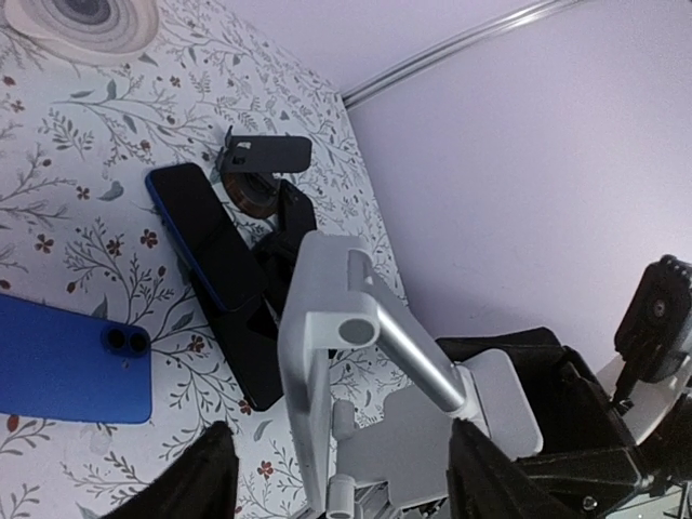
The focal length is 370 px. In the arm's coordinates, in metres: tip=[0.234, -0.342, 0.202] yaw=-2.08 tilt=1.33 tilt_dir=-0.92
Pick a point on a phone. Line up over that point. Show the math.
Phone: at (70, 367)
Going straight down, the gripper lands at: (302, 443)
Error right in the image ≈ -0.022 m
Error up in the image ≈ 0.038 m
Image right, in the arm's axes = (cos(yaw), sin(yaw)) = (cos(-2.08), sin(-2.08)) = (-0.487, -0.873)
Image up, in the arm's axes = (-sin(yaw), cos(yaw)) = (0.873, -0.487)
Move = error right × image right + error up × image up = -0.022 × (-0.487, -0.873) + 0.038 × (0.873, -0.487) = (0.044, 0.001) m
Goal = tip + move = (0.234, -0.342) + (0.044, 0.001) = (0.278, -0.341) m
Distance to move = √(0.044² + 0.001²) = 0.044 m
Lined up before the move (within 0.02 m)? 0.044 ≥ 0.02, so no
